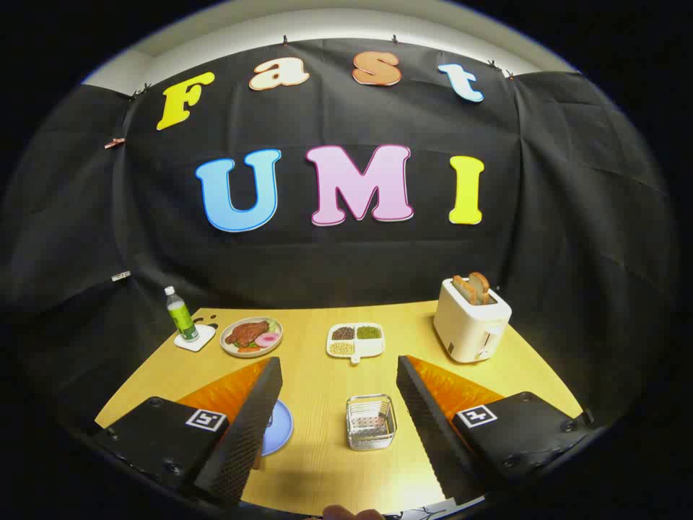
### What's the depth to the point at (303, 222) (m)? Digits only.
0.81

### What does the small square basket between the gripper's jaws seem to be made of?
It seems to be made of metal wire.

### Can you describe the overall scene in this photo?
A two-jawed gripper reaches over a light wooden table set with food and kitchen items, including a toaster, a bottle and some dishes. Behind the table hangs a dark cloth backdrop decorated with large colourful letters.

### Please report the distance between the lens and the holder at (371, 422). I need it in m. Digits only.
0.34

### From where this photo was taken, how far away is the toaster at (471, 321) (m)? Digits only.
0.45

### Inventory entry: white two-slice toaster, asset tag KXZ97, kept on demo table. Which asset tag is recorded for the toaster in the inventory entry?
KXZ97

### Which is nearest the camera out of the food plate at (252, 336) and the blue plate at (279, 426)?
blue plate

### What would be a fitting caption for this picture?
A robot gripper's fisheye view of a breakfast-style tabletop.

